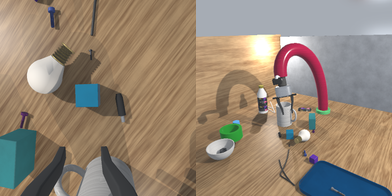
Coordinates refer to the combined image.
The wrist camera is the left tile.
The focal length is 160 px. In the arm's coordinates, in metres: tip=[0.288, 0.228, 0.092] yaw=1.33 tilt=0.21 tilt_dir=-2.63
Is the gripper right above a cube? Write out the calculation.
Cube: pixel (88, 95)
Where the gripper would land: (94, 129)
Error right in the image ≈ -0.004 m
Error up in the image ≈ 0.060 m
Image right, in the arm's axes = (cos(yaw), sin(yaw)) = (cos(1.33), sin(1.33)) = (0.238, 0.971)
Image up, in the arm's axes = (-sin(yaw), cos(yaw)) = (-0.971, 0.238)
Move = error right × image right + error up × image up = -0.004 × (0.238, 0.971) + 0.060 × (-0.971, 0.238) = (-0.059, 0.010) m
Target = tip + move = (0.288, 0.228) + (-0.059, 0.010) = (0.229, 0.238) m
Distance to move = √((-0.059)² + 0.010²) = 0.060 m
Lined up (within 0.02 m)? 0.060 ≥ 0.02, so no
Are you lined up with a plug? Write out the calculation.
Plug: pixel (120, 106)
Where the gripper would land: (94, 129)
Error right in the image ≈ 0.044 m
Error up in the image ≈ 0.041 m
Image right, in the arm's axes = (cos(yaw), sin(yaw)) = (cos(1.33), sin(1.33)) = (0.238, 0.971)
Image up, in the arm's axes = (-sin(yaw), cos(yaw)) = (-0.971, 0.238)
Move = error right × image right + error up × image up = 0.044 × (0.238, 0.971) + 0.041 × (-0.971, 0.238) = (-0.029, 0.052) m
Target = tip + move = (0.288, 0.228) + (-0.029, 0.052) = (0.259, 0.280) m
Distance to move = √((-0.029)² + 0.052²) = 0.060 m
Lined up (within 0.02 m)? 0.060 ≥ 0.02, so no
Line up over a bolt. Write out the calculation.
Bolt: pixel (90, 54)
Where the gripper would land: (94, 129)
Error right in the image ≈ -0.003 m
Error up in the image ≈ 0.125 m
Image right, in the arm's axes = (cos(yaw), sin(yaw)) = (cos(1.33), sin(1.33)) = (0.238, 0.971)
Image up, in the arm's axes = (-sin(yaw), cos(yaw)) = (-0.971, 0.238)
Move = error right × image right + error up × image up = -0.003 × (0.238, 0.971) + 0.125 × (-0.971, 0.238) = (-0.122, 0.027) m
Target = tip + move = (0.288, 0.228) + (-0.122, 0.027) = (0.166, 0.255) m
Distance to move = √((-0.122)² + 0.027²) = 0.125 m
Lined up before the move (within 0.02 m)? 0.125 ≥ 0.02, so no
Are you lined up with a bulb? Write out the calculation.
Bulb: pixel (49, 71)
Where the gripper would land: (94, 129)
Error right in the image ≈ -0.057 m
Error up in the image ≈ 0.096 m
Image right, in the arm's axes = (cos(yaw), sin(yaw)) = (cos(1.33), sin(1.33)) = (0.238, 0.971)
Image up, in the arm's axes = (-sin(yaw), cos(yaw)) = (-0.971, 0.238)
Move = error right × image right + error up × image up = -0.057 × (0.238, 0.971) + 0.096 × (-0.971, 0.238) = (-0.107, -0.032) m
Target = tip + move = (0.288, 0.228) + (-0.107, -0.032) = (0.181, 0.196) m
Distance to move = √((-0.107)² + (-0.032)²) = 0.112 m
Lined up (within 0.02 m)? 0.112 ≥ 0.02, so no
